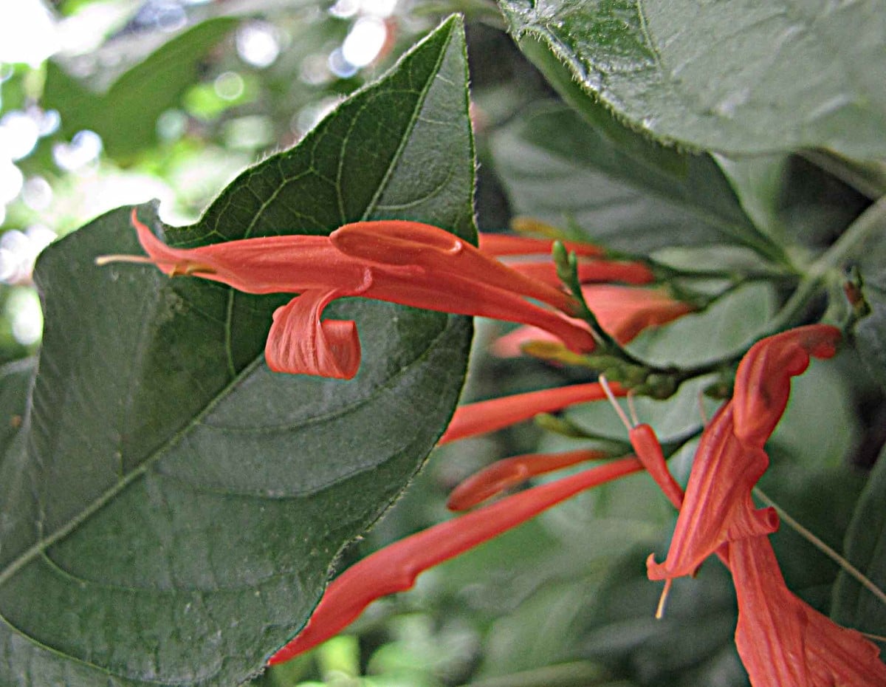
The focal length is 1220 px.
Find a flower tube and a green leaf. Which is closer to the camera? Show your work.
Flower tube: pixel (365, 274), depth: about 9.5 cm
Green leaf: pixel (617, 182), depth: about 15.9 cm
Compare the depths: 9.5 < 15.9
Closer: flower tube
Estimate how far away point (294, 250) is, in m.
0.093
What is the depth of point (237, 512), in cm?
10.1
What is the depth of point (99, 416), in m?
0.104
